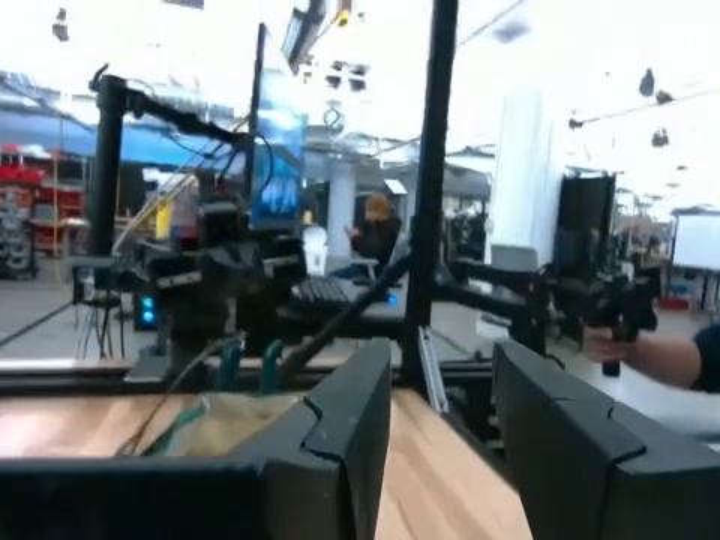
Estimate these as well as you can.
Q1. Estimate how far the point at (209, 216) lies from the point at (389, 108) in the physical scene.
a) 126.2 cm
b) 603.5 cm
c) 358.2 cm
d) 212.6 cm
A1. c)

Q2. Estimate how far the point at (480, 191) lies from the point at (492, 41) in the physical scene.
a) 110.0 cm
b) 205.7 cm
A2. a)

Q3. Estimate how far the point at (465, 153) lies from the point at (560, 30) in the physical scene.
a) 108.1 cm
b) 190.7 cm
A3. a)

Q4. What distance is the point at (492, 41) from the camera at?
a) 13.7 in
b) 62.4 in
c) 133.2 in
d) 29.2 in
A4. c)

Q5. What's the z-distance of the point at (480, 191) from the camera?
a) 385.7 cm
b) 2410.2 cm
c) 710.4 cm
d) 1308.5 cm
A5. a)

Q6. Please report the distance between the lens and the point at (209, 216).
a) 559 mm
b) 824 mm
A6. a)

